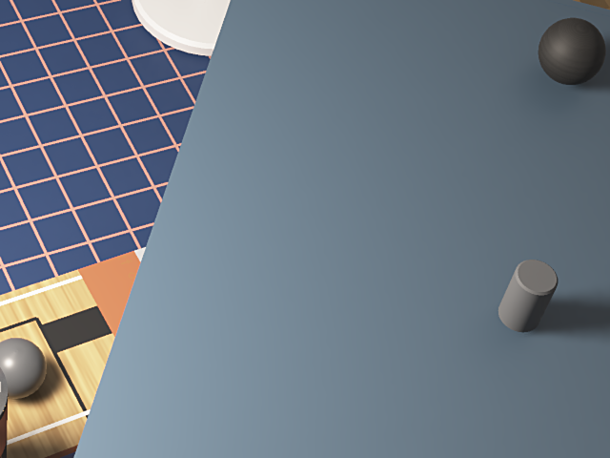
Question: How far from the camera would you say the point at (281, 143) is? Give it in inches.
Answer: about 33.6 inches

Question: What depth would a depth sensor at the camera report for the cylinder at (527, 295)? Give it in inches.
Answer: about 30.5 inches

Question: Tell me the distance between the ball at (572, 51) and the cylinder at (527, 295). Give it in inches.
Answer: about 7.3 inches

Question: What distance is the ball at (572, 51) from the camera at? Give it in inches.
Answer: about 35.1 inches

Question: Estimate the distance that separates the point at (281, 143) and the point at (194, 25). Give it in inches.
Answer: about 15.9 inches

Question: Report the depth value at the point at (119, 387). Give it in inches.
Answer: about 29.1 inches

